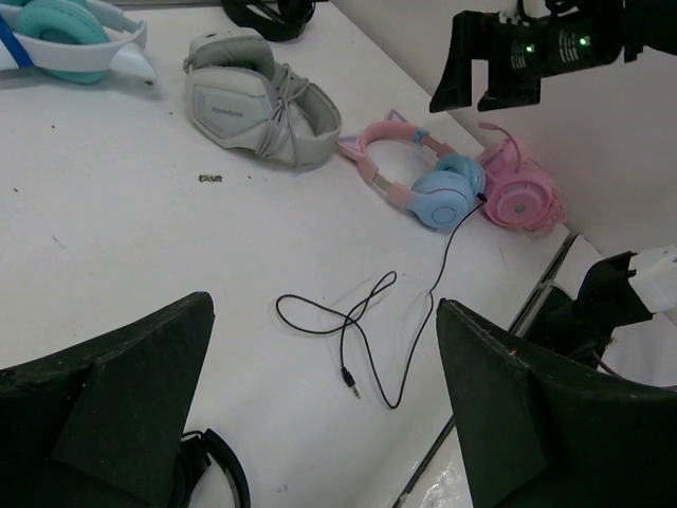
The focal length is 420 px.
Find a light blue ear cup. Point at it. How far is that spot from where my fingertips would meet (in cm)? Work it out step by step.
Where the fingertips would meet: pixel (321, 304), depth: about 14.9 cm
Light blue ear cup: pixel (442, 200), depth: about 56.1 cm
Ahead = object depth - fingertip depth = 56.1 - 14.9 = 41.2 cm
Right of the fingertips: about 14.7 cm
Down from the fingertips: about -9.4 cm
Distance = sqrt(ahead^2 + right^2 + down^2) = sqrt(41.2^2 + 14.7^2 + (-9.4)^2) = 44.7 cm
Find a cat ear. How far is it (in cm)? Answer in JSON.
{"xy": [349, 145], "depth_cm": 62.2}
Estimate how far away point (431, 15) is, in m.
0.796
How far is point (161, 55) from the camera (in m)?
0.570
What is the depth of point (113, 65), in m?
0.466
